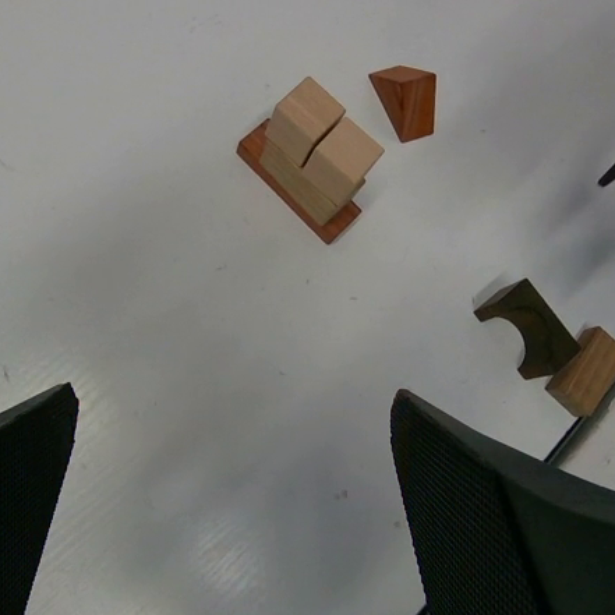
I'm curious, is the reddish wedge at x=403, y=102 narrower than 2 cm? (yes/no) No
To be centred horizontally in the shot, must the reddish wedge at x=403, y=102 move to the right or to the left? Left
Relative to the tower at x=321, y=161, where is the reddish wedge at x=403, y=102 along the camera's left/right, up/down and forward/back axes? 6.8 cm to the right / 6.6 cm up / 7.8 cm forward
